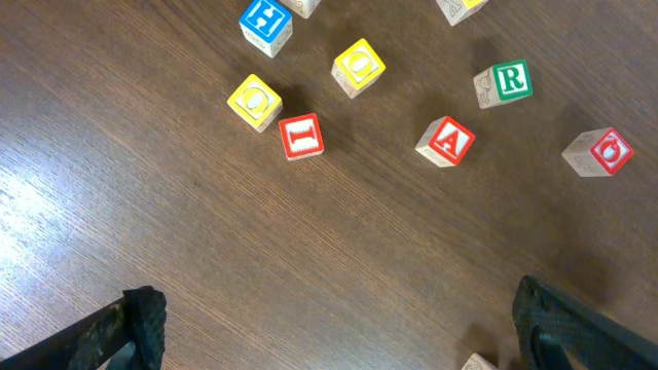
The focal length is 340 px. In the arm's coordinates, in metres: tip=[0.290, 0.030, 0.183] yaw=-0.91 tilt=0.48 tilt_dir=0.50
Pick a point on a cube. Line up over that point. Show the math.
Cube: at (599, 152)
Where the gripper would land: (309, 229)
Error right in the image ≈ 0.242 m
Error up in the image ≈ 0.067 m
Image right, in the arm's axes = (cos(yaw), sin(yaw)) = (cos(-0.91), sin(-0.91)) = (0.614, -0.790)
Image up, in the arm's axes = (-sin(yaw), cos(yaw)) = (0.790, 0.614)
Move = error right × image right + error up × image up = 0.242 × (0.614, -0.790) + 0.067 × (0.790, 0.614) = (0.202, -0.150) m
Goal = tip + move = (0.290, 0.030) + (0.202, -0.150) = (0.492, -0.120) m
Length of the move = √(0.202² + (-0.150)²) = 0.252 m
Lined up to begin with (within 0.02 m)? 0.252 ≥ 0.02, so no
